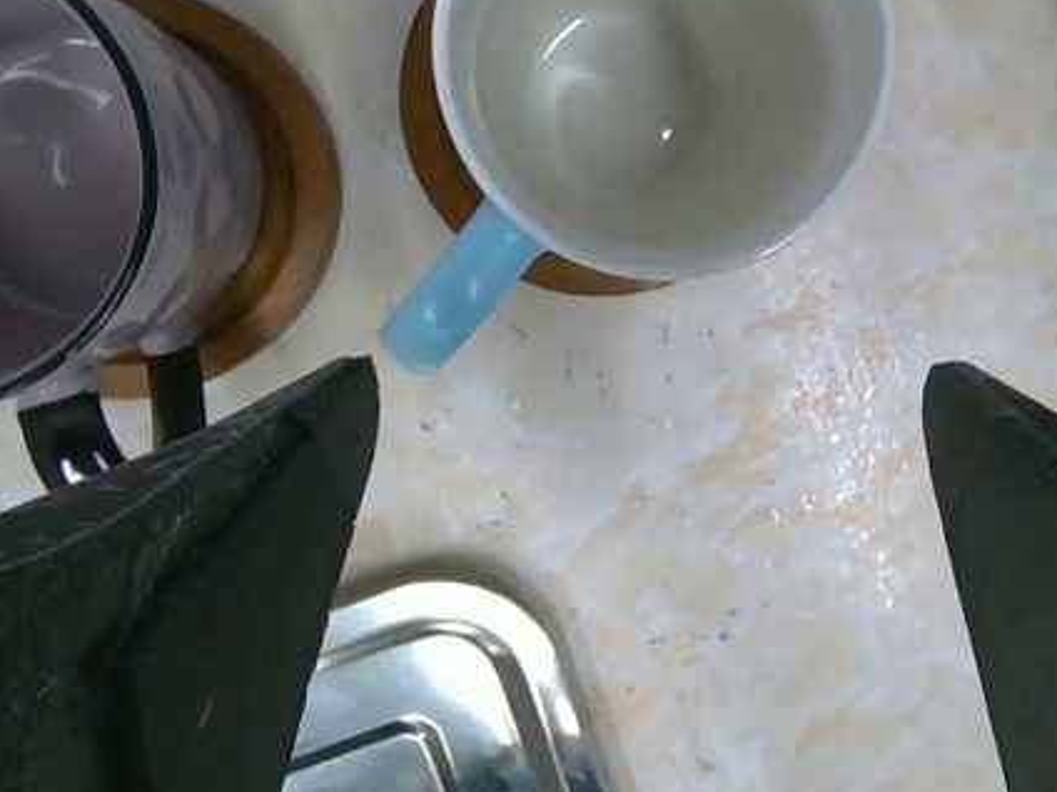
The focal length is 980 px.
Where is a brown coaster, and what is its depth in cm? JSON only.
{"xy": [272, 285], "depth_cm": 25.9}
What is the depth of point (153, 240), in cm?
17.7
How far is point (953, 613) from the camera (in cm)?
30.2
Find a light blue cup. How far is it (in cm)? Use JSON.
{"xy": [661, 26], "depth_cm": 27.6}
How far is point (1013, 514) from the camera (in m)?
0.114
